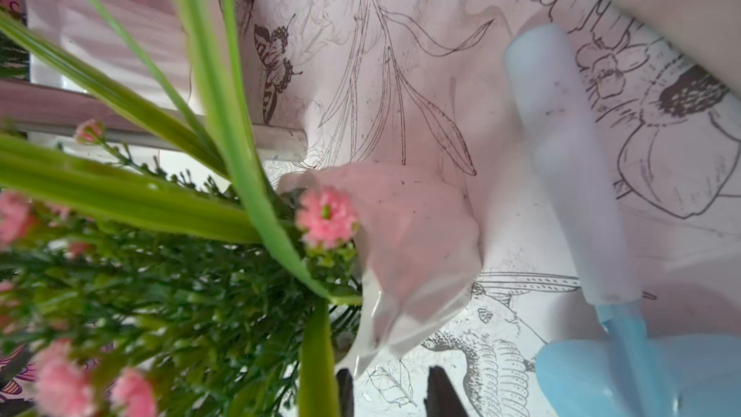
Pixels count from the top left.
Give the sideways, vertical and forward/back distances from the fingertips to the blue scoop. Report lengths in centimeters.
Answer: 9.3 to the right, 1.1 down, 0.1 forward
